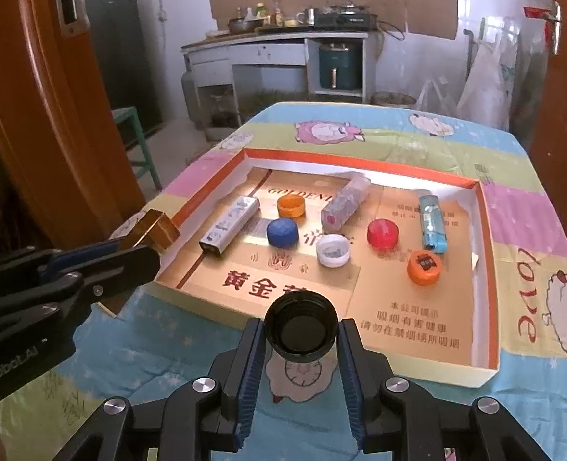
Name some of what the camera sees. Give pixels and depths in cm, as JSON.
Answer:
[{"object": "black cap", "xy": [300, 330], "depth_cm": 12.1}]

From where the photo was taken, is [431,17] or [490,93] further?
[431,17]

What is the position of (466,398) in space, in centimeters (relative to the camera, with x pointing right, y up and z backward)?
(12.1, -11.1, -15.2)

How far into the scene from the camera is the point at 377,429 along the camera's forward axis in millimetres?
63

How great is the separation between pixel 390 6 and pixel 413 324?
80.72 inches

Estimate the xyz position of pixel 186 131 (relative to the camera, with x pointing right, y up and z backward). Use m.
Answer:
(-0.842, 0.852, -2.428)

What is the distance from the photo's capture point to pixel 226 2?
1.829m

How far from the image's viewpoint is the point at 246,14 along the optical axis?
1.820m

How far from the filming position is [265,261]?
0.893 feet

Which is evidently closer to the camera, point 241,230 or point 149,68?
point 241,230

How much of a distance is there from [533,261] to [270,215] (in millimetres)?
287

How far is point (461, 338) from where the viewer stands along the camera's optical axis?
0.618 ft

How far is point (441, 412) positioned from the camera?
0.064 meters

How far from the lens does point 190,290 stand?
0.259 metres

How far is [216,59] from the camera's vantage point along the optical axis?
5.514ft

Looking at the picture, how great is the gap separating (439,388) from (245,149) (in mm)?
347

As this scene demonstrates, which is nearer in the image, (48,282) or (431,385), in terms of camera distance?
(48,282)

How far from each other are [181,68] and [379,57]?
1700 millimetres
